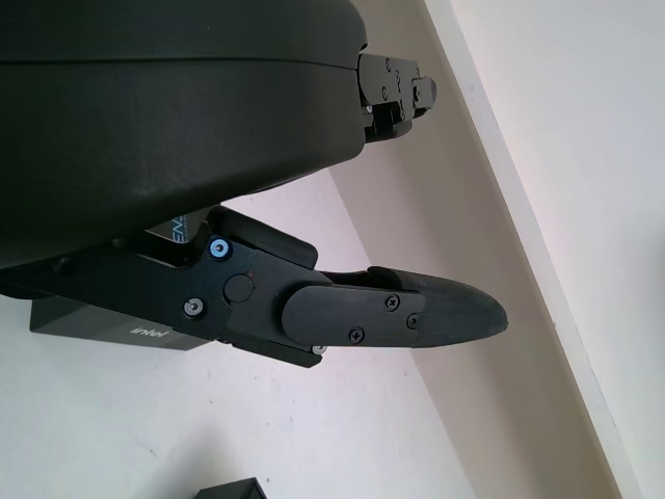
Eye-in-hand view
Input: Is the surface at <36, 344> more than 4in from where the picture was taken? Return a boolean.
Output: true
